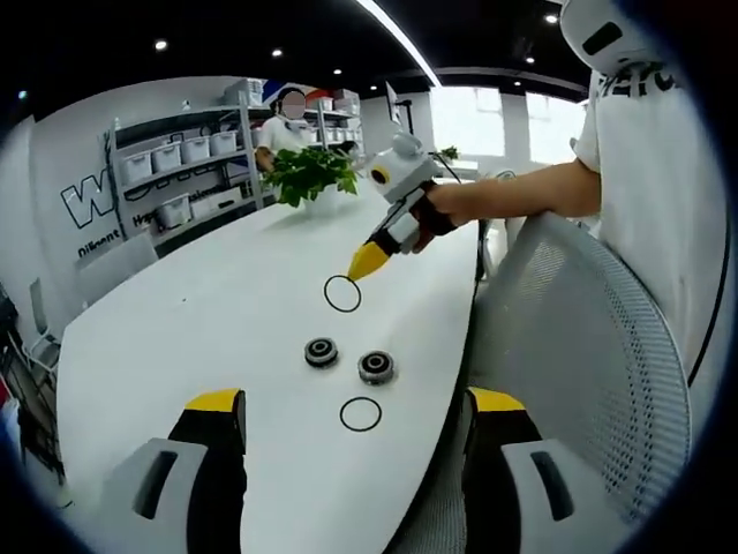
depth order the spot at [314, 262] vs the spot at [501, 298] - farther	the spot at [314, 262]
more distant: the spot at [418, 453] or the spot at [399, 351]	the spot at [399, 351]
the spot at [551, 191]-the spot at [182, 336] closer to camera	the spot at [551, 191]
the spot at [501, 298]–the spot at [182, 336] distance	54.6 centimetres
